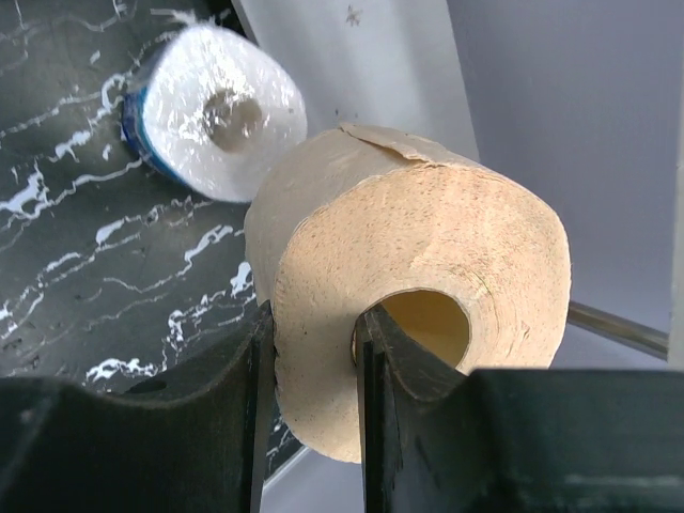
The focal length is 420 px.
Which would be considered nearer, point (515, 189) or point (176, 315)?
point (515, 189)

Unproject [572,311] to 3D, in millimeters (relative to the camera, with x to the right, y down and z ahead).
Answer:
(253, 56, 460)

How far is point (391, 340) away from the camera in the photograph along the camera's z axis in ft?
0.33

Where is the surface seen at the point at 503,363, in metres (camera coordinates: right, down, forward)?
(0.057, 0.037, 0.148)

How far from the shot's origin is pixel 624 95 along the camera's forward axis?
37.0 centimetres

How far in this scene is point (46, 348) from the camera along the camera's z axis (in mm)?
343

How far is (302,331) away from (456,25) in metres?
0.44

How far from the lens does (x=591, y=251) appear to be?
1.678 feet

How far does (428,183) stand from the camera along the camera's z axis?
0.12 meters

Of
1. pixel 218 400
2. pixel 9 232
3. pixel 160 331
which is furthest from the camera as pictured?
pixel 160 331

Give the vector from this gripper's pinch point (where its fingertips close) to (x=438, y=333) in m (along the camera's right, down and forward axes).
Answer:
(0.044, 0.011, 0.007)

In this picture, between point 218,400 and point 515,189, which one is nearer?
point 218,400

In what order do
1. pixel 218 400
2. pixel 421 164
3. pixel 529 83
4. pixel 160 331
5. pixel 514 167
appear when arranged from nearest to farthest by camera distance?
1. pixel 218 400
2. pixel 421 164
3. pixel 160 331
4. pixel 529 83
5. pixel 514 167

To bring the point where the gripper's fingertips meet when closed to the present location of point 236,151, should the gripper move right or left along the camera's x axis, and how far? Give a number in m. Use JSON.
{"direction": "left", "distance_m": 0.062}

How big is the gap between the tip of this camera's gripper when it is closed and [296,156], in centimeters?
6.6

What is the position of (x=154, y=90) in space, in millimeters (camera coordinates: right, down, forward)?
(-110, -100, 244)

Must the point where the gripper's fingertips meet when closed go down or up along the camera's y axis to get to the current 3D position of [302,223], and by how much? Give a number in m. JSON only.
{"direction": "up", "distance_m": 0.027}

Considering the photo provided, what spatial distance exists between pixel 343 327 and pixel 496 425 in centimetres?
9.9

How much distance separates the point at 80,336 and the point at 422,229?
347 mm

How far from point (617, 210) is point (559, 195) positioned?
65 mm

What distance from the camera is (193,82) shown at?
253 mm

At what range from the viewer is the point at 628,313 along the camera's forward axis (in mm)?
521

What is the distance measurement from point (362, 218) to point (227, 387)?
2.43 inches

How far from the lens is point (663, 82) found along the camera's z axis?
34.2cm

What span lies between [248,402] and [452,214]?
0.08m

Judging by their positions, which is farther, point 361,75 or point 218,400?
point 361,75

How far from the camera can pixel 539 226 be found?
5.05 inches
